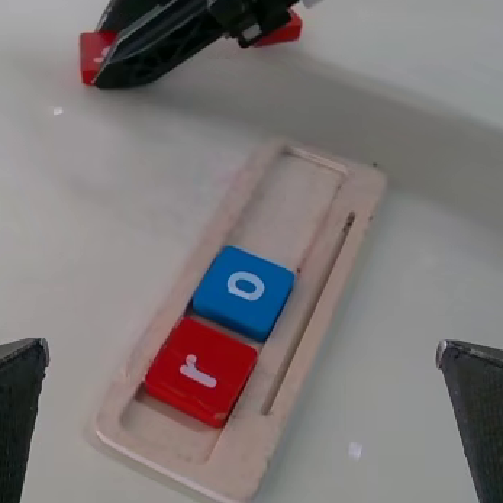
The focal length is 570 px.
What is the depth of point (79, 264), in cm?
22.5
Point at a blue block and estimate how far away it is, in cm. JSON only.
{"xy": [242, 293], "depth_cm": 21.6}
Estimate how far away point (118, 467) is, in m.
0.185
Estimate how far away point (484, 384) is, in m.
0.087
